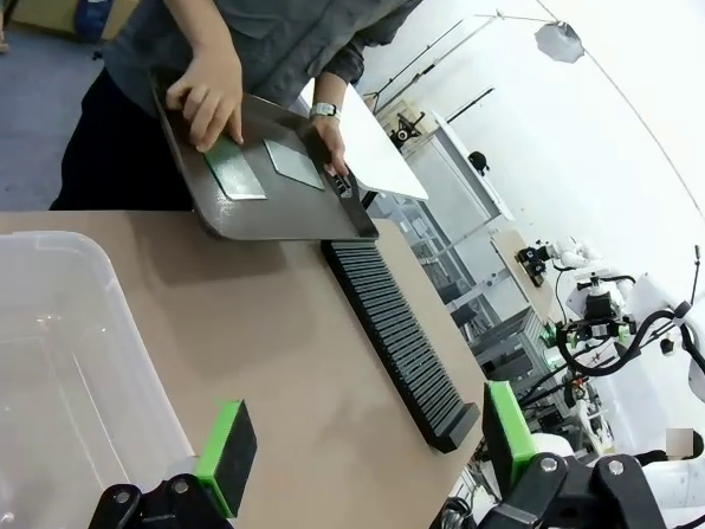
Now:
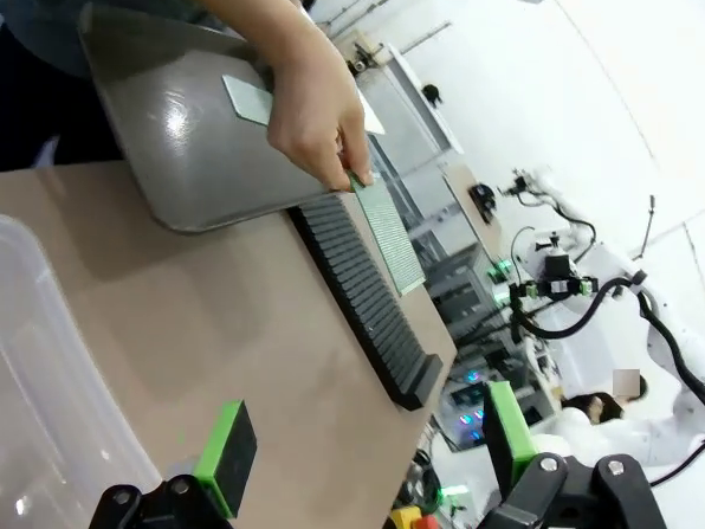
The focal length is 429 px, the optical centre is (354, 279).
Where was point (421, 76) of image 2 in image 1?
[468, 143]
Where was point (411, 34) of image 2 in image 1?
[455, 102]
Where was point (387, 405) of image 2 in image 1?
[421, 446]
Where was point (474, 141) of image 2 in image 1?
[523, 206]
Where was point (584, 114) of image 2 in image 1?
[628, 170]
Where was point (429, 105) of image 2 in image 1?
[477, 173]
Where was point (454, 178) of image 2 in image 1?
[503, 242]
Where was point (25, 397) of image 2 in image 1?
[82, 390]
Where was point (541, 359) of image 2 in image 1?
[594, 420]
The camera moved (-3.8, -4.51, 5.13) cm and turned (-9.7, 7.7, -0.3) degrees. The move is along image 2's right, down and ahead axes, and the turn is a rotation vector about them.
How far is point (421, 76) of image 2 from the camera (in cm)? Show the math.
Same point in image 1: (468, 143)
Lens distortion: too large to triangulate
Depth ≈ 384.3 cm
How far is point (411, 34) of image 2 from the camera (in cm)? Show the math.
Same point in image 1: (455, 102)
Lens distortion: too large to triangulate
Depth ≈ 373.5 cm
